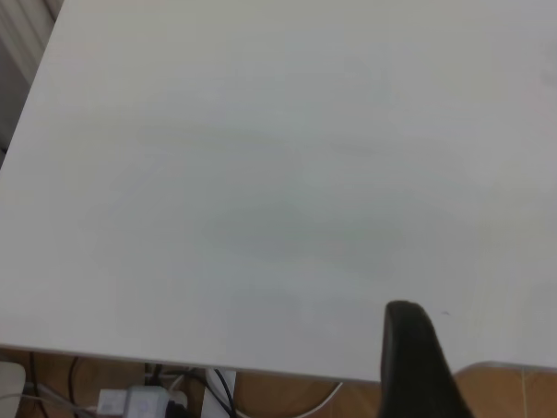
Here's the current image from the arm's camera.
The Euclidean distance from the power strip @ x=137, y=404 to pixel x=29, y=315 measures sixty-nine centimetres.
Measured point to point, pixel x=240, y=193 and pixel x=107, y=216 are twelve centimetres apart.
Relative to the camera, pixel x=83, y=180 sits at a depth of fifty-four centimetres.
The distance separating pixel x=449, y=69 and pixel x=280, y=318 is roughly thirty-one centimetres.
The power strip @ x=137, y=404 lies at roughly one hundred eleven centimetres from the camera.
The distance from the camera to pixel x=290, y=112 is fifty-seven centimetres.
